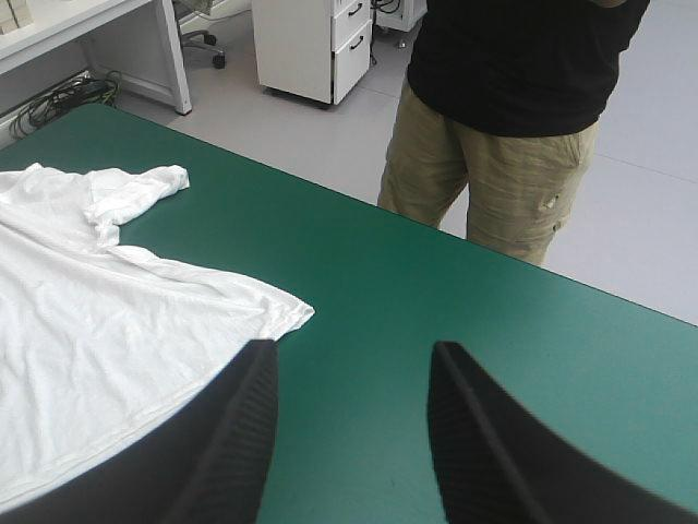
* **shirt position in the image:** (99, 329)
